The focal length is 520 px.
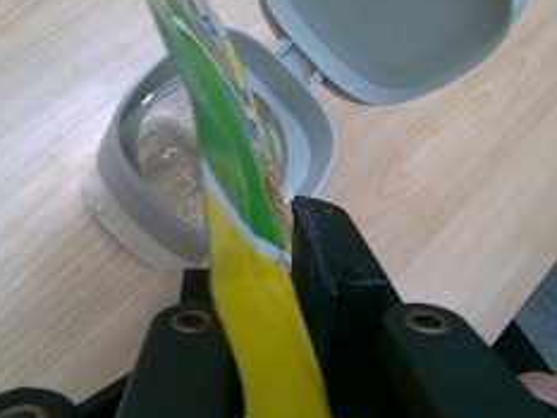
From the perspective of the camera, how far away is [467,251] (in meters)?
0.356

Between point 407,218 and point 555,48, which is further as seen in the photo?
point 555,48

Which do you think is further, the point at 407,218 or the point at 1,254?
the point at 407,218

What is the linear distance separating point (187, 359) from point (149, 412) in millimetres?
11

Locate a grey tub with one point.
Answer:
[166, 156]

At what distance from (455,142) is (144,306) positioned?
0.775 ft

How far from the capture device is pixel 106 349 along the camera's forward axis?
9.75 inches

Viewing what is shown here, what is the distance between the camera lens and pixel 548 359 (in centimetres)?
128.9

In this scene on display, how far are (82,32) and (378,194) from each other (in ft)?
0.646

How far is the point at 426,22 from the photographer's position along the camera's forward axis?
166 mm

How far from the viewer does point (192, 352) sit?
0.229 ft

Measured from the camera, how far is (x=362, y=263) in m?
0.086

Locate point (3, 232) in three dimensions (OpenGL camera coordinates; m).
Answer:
(-0.132, -0.011, -0.237)

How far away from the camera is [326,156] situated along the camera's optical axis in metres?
0.203

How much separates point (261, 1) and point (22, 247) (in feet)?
0.516

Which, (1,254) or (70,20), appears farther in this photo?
(70,20)

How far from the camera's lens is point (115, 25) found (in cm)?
27.9

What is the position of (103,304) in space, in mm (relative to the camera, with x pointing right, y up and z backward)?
(-88, -48, -251)
